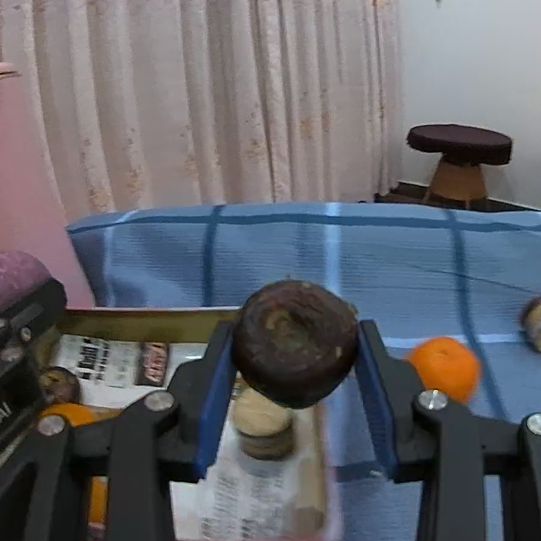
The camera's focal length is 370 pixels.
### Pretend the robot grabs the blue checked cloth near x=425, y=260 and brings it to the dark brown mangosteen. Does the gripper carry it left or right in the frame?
left

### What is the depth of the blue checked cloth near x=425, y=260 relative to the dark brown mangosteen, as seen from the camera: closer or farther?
farther

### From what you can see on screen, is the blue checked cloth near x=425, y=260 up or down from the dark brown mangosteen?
up

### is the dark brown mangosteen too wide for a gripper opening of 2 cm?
yes

